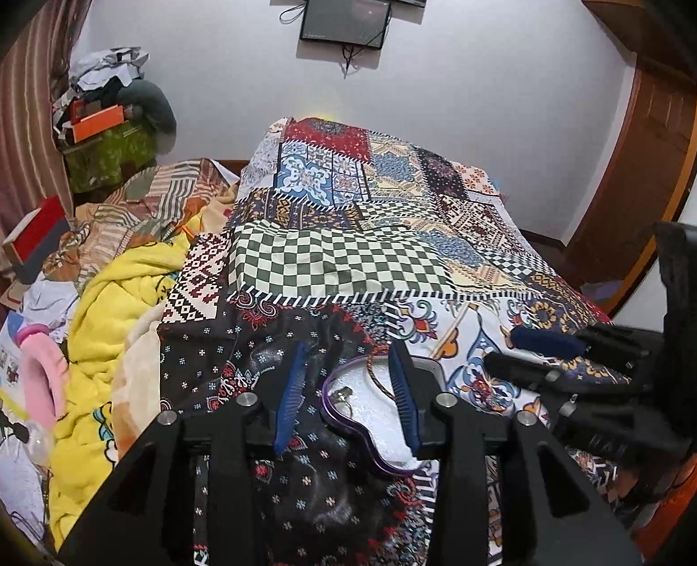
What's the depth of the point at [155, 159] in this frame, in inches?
About 50.2 inches.
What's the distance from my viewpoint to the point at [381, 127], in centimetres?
Somewhere near 131.1 centimetres.
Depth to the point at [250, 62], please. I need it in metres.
I'd say 0.988 metres.
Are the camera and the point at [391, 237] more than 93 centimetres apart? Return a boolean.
False
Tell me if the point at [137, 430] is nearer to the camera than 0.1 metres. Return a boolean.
False
